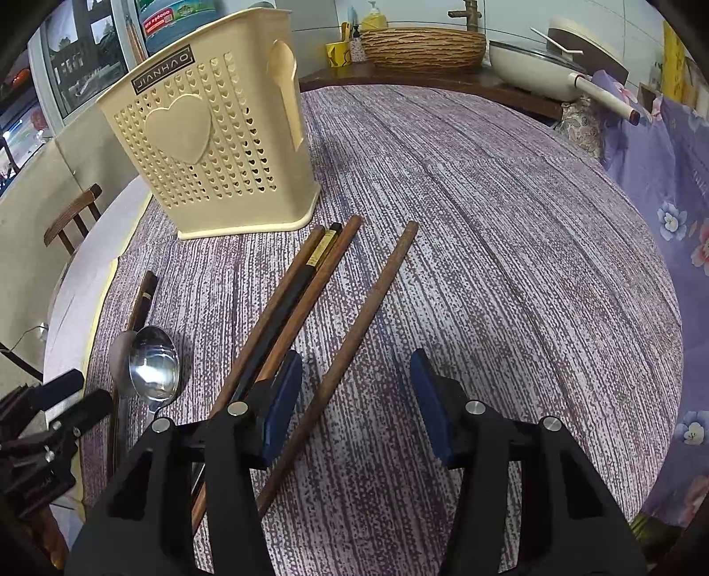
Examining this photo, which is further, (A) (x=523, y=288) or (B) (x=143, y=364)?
(A) (x=523, y=288)

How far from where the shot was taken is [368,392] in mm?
121

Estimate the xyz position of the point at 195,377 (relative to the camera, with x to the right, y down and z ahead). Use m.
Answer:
(-0.092, 0.053, 0.132)

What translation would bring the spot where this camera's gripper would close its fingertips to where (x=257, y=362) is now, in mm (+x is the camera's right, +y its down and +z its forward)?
(-51, 3, 2)

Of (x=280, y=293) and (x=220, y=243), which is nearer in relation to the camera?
(x=280, y=293)

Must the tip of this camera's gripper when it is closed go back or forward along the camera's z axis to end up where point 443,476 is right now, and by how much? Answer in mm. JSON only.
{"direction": "back", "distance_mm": 37}

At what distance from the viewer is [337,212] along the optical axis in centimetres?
20.0

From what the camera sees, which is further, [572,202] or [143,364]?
[572,202]

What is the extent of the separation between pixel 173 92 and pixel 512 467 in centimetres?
26.4

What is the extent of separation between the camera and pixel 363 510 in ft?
0.286

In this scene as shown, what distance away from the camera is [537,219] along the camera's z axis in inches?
6.97

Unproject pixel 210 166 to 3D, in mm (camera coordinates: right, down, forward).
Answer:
(-96, -80, 151)

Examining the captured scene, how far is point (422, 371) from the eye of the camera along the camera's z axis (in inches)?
3.70

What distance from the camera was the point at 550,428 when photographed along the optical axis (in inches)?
2.12

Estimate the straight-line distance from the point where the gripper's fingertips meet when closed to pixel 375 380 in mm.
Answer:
13

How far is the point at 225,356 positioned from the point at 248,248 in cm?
8.5

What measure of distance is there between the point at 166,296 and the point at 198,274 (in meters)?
0.032

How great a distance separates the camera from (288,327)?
142mm

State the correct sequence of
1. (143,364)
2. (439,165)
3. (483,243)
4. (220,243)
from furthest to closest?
1. (439,165)
2. (220,243)
3. (483,243)
4. (143,364)

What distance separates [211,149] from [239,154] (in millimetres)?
20

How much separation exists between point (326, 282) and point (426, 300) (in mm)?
59

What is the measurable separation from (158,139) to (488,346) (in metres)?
0.237

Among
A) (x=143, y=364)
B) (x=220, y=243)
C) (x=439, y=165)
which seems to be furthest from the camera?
(x=439, y=165)

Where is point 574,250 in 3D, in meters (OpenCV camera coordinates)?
(0.166, -0.027, 0.155)

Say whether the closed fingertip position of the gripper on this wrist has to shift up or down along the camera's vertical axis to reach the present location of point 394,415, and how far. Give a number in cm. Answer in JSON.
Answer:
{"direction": "down", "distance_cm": 2.2}

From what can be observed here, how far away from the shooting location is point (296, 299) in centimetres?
15.2

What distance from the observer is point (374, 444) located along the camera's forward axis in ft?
0.345
